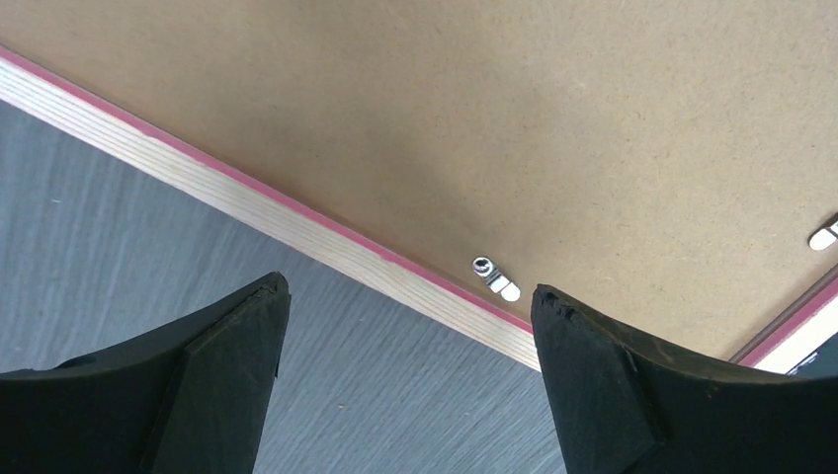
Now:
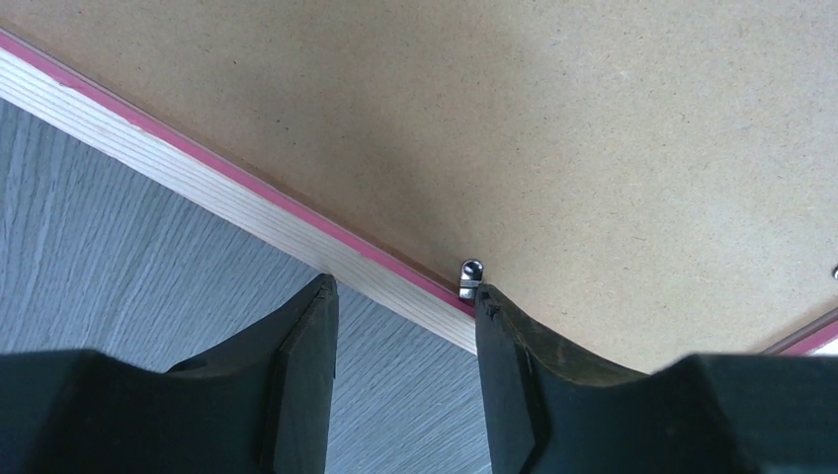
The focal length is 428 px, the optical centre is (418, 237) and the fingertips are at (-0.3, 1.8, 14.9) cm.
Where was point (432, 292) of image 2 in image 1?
[450, 290]
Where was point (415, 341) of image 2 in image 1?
[438, 348]
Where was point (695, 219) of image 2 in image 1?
[669, 203]
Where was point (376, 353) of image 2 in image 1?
[403, 363]
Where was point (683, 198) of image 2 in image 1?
[655, 185]
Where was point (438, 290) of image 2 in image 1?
[454, 288]
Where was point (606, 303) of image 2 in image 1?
[606, 290]
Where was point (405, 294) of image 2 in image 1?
[426, 293]
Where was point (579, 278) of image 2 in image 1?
[577, 268]
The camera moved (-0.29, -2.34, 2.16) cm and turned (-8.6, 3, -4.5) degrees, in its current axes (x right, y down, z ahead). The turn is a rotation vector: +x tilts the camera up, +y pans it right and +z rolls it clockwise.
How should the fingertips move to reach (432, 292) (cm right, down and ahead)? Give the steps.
In image 1: (450, 290)
Lens distortion: small
Corrected for the turn = (450, 290) rotated by (8.6, -3, 4.5) degrees = (426, 227)
Disparity in y = 227 - 292 = -65 px
Pixels from centre = 227 - 237 = -10 px
Depth = (focal length * move down - pixels from centre * move ahead) / disparity = (428 * (-2.34) - (-10) * 2.16) / (-65) = (-1001.52 - (-21.6)) / (-65) = -979.92 / (-65) = 15.1 cm
Right of the camera = (x - centre x) * depth / focal length = (432 - 418) * 15.1 / 428 = 0.5 cm
Down from the camera = (y - centre y) * depth / focal length = (292 - 237) * 15.1 / 428 = 1.9 cm
Offset = (right, down, depth) - fingertips = (0.5, 1.9, 15.1) - (-0.3, 1.8, 14.9) = (0.8, 0.1, 0.2) cm
Would the fingertips close on that exact spot? yes
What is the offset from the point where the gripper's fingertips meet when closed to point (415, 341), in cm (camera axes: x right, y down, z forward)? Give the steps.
In image 1: (438, 348)
Lens distortion: small
Corrected for the turn = (438, 348) rotated by (8.6, -3, 4.5) degrees = (409, 282)
Disparity in y = 282 - 341 = -59 px
Pixels from centre = 282 - 237 = 45 px
Depth = (focal length * move down - pixels from centre * move ahead) / disparity = (428 * (-2.34) - 45 * 2.16) / (-59) = (-1001.52 - 97.2) / (-59) = -1098.72 / (-59) = 18.6 cm
Right of the camera = (x - centre x) * depth / focal length = (415 - 418) * 18.6 / 428 = -0.1 cm
Down from the camera = (y - centre y) * depth / focal length = (341 - 237) * 18.6 / 428 = 4.5 cm
Offset = (right, down, depth) - fingertips = (-0.1, 4.5, 18.6) - (-0.3, 1.8, 14.9) = (0.2, 2.7, 3.7) cm
Would the fingertips close on that exact spot? no
